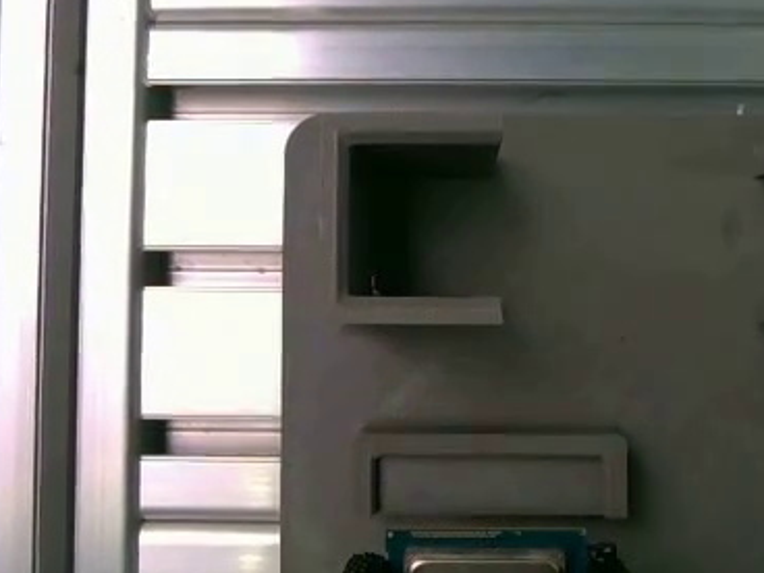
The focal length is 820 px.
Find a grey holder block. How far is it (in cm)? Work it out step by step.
Pixel: (449, 476)
Endpoints: (362, 475), (625, 475)
Size in the image = 625 - 362 = 263 px
True size ~ 5.6 cm
Depth = focal length * true size / size in the image = 820 * 5.6 / 263 = 17.5 cm
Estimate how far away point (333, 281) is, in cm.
14.8
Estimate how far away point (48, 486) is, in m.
0.194
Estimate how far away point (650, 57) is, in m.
0.197
